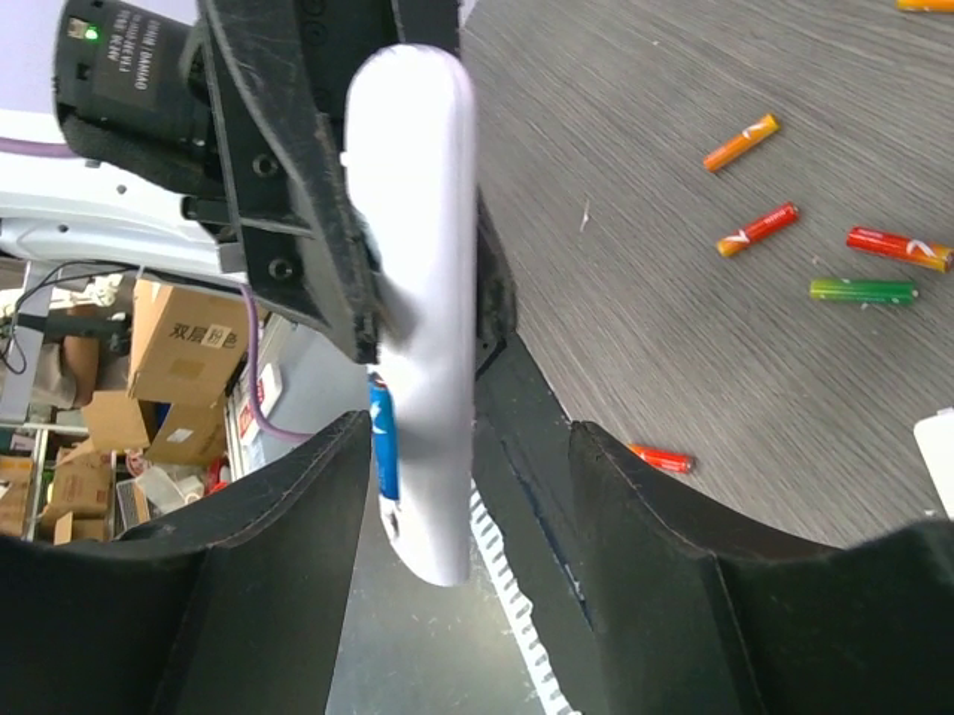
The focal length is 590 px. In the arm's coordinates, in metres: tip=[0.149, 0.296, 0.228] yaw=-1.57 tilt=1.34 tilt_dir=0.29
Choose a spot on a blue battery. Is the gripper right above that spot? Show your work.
Blue battery: at (382, 405)
Going straight down, the gripper lands at: (468, 427)
Offset right in the image ≈ -0.007 m
Offset up in the image ≈ 0.003 m
Image right, in the arm's axes = (cos(yaw), sin(yaw)) = (cos(-1.57), sin(-1.57)) = (0.001, -1.000)
Image up, in the arm's axes = (-sin(yaw), cos(yaw)) = (1.000, 0.001)
Move = offset right * image right + offset up * image up = -0.007 * (0.001, -1.000) + 0.003 * (1.000, 0.001) = (0.003, 0.007) m
Target = tip + move = (0.149, 0.296) + (0.003, 0.007) = (0.152, 0.303) m
Length of the move = sqrt(0.003^2 + 0.007^2) = 0.008 m
Lined up (within 0.02 m)? 0.008 < 0.02, so yes
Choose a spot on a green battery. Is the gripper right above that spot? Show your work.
Green battery: at (826, 289)
Going straight down, the gripper lands at: (468, 427)
Offset right in the image ≈ 0.027 m
Offset up in the image ≈ 0.089 m
Image right, in the arm's axes = (cos(yaw), sin(yaw)) = (cos(-1.57), sin(-1.57)) = (0.001, -1.000)
Image up, in the arm's axes = (-sin(yaw), cos(yaw)) = (1.000, 0.001)
Move = offset right * image right + offset up * image up = 0.027 * (0.001, -1.000) + 0.089 * (1.000, 0.001) = (0.089, -0.027) m
Target = tip + move = (0.149, 0.296) + (0.089, -0.027) = (0.238, 0.269) m
Length of the move = sqrt(0.089^2 + (-0.027)^2) = 0.093 m
Lined up (within 0.02 m)? 0.093 >= 0.02, so no
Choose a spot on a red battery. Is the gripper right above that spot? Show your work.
Red battery: at (783, 216)
Going straight down, the gripper lands at: (468, 427)
Offset right in the image ≈ 0.015 m
Offset up in the image ≈ 0.135 m
Image right, in the arm's axes = (cos(yaw), sin(yaw)) = (cos(-1.57), sin(-1.57)) = (0.001, -1.000)
Image up, in the arm's axes = (-sin(yaw), cos(yaw)) = (1.000, 0.001)
Move = offset right * image right + offset up * image up = 0.015 * (0.001, -1.000) + 0.135 * (1.000, 0.001) = (0.135, -0.015) m
Target = tip + move = (0.149, 0.296) + (0.135, -0.015) = (0.284, 0.281) m
Length of the move = sqrt(0.135^2 + (-0.015)^2) = 0.136 m
Lined up (within 0.02 m)? 0.136 >= 0.02, so no
